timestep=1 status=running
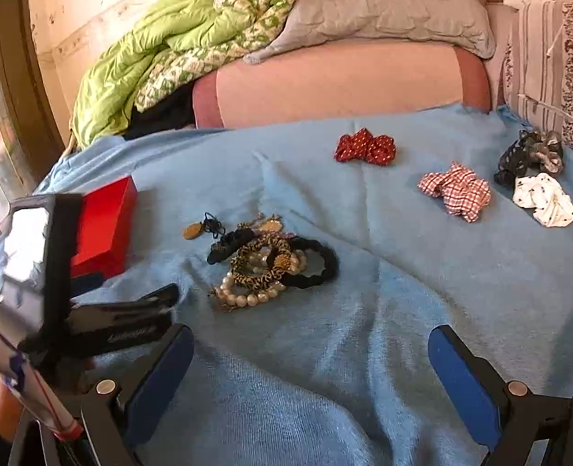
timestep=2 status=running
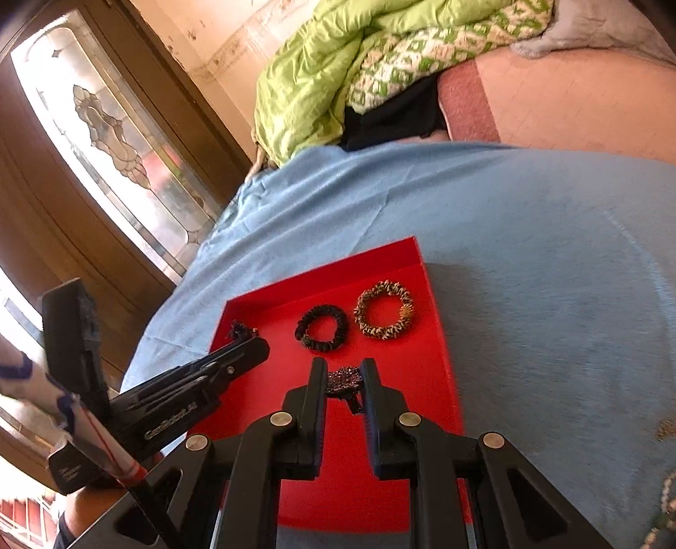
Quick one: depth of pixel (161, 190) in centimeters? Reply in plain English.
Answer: It's about 82.5 cm away.
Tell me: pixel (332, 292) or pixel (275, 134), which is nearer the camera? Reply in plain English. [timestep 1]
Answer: Pretty sure it's pixel (332, 292).
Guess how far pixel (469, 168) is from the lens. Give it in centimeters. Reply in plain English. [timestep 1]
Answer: Looks like 34.4 cm.
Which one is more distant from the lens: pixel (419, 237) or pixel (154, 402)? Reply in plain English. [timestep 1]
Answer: Pixel (419, 237) is farther.
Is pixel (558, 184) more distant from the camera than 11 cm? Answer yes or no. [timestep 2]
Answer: Yes
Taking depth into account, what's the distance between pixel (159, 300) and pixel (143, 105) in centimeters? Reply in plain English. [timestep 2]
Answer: The distance is about 75.2 cm.
